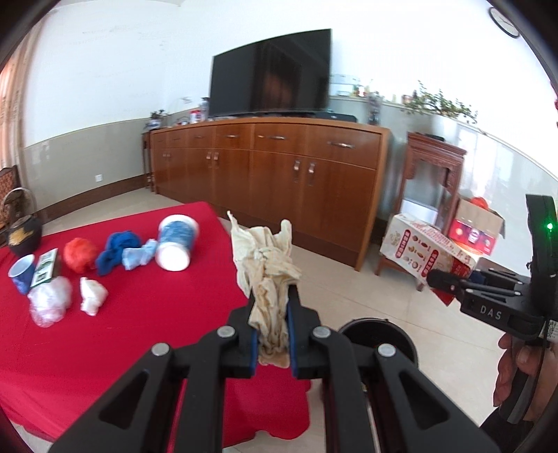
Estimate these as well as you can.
The surface at (181, 197) appears at a camera distance of six feet.
The actual distance between the surface at (437, 311) and the surface at (207, 135) is close to six feet.
Straight-line distance, the surface at (181, 197) to the surface at (250, 179): three feet.
Measured point to point, the surface at (450, 180) and the surface at (300, 167) are three feet apart.
